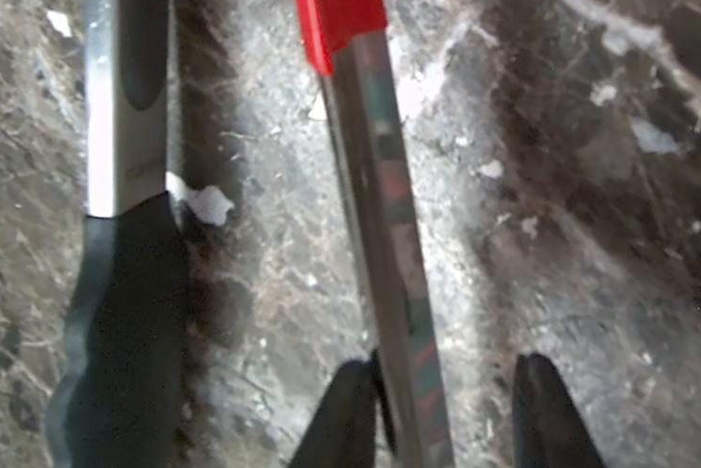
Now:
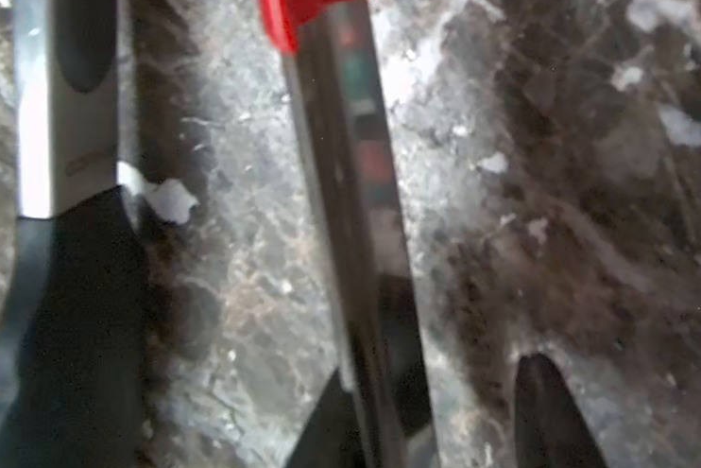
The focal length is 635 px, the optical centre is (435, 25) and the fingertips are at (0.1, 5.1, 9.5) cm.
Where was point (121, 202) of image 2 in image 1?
[168, 206]
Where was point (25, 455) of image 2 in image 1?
[92, 422]
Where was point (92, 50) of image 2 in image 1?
[148, 74]
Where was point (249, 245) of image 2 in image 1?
[279, 243]
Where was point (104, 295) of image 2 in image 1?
[154, 287]
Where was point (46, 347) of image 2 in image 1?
[110, 328]
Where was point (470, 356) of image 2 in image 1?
[472, 340]
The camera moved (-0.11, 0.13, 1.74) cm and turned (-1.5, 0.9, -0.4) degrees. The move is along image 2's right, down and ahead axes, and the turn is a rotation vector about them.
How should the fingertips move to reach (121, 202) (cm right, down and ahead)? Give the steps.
Same point in image 1: (168, 206)
Lens distortion: small
Without the rotation = (168, 206) rotated by (1.5, -0.9, 0.4) degrees = (157, 187)
Disparity in x = 157 − 121 = 36 px
Pixels from centre = 157 − 435 = -278 px
Depth = (focal length × move right − pixels from centre × move ahead) / disparity = (635 × (-0.11) − (-278) × 1.74) / 36 = (-69.85 − (-483.72)) / 36 = 413.87 / 36 = 11.5 cm
Right of the camera ≈ -5.7 cm
Down from the camera ≈ 3.0 cm
From the fingertips = (right, down, depth) − fingertips = (-5.7, 3.0, 11.5) − (0.1, 5.1, 9.5) = (-5.8, -2.1, 2.0) cm
If I closed now, would that point be between the fingertips? no
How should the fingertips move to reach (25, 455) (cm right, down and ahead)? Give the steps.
Same point in image 1: (92, 422)
Lens distortion: small
Without the rotation = (92, 422) rotated by (1.5, -0.9, 0.4) degrees = (82, 400)
Disparity in x = 82 − 25 = 57 px
Pixels from centre = 82 − 435 = -353 px
Depth = (focal length × move right − pixels from centre × move ahead) / disparity = (635 × (-0.11) − (-353) × 1.74) / 57 = (-69.85 − (-614.22)) / 57 = 544.37 / 57 = 9.6 cm
Right of the camera ≈ -6.2 cm
Down from the camera ≈ 6.0 cm
From the fingertips = (right, down, depth) − fingertips = (-6.2, 6.0, 9.6) − (0.1, 5.1, 9.5) = (-6.3, 0.9, 0.1) cm
If I closed now, would that point be between the fingertips? no
